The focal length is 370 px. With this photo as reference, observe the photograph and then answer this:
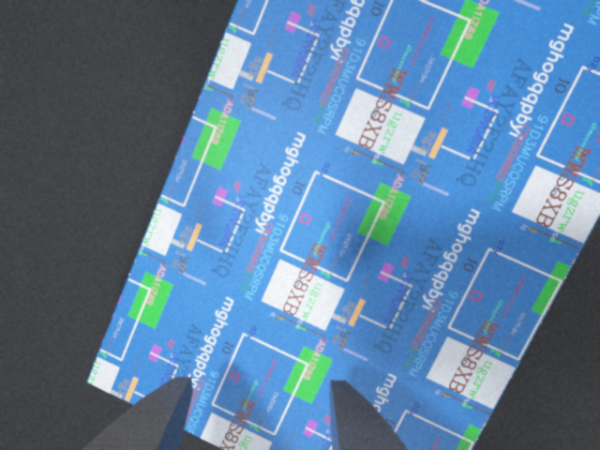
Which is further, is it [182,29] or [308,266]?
[182,29]

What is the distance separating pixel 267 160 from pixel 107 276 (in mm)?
97

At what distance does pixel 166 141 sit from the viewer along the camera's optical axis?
0.527 feet

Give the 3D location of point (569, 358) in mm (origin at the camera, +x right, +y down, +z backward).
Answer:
(112, 55, -153)

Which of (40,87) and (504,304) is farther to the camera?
(40,87)

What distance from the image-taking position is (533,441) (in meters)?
0.157

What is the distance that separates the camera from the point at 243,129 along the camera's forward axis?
0.130m

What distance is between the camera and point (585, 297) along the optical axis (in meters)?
0.150

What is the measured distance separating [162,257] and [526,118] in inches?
5.32

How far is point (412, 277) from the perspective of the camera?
0.129 meters

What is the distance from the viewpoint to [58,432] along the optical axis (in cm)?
17.7

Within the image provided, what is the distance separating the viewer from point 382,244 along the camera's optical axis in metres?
0.129

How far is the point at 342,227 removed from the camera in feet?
0.427

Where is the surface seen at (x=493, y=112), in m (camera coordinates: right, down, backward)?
(0.064, -0.037, -0.122)

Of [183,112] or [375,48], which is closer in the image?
[375,48]

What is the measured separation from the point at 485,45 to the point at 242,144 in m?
0.087

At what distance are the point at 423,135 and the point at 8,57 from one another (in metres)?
0.181
